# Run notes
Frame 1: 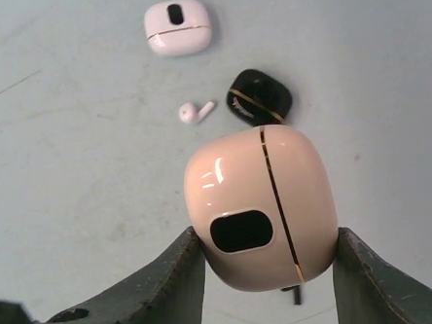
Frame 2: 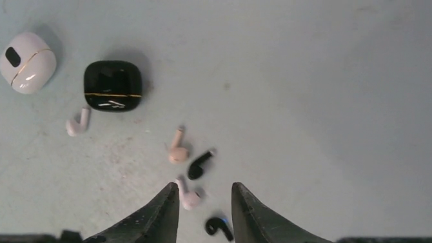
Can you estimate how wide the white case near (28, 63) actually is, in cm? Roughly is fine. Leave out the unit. 5
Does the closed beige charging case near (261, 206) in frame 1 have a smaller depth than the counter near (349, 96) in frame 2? Yes.
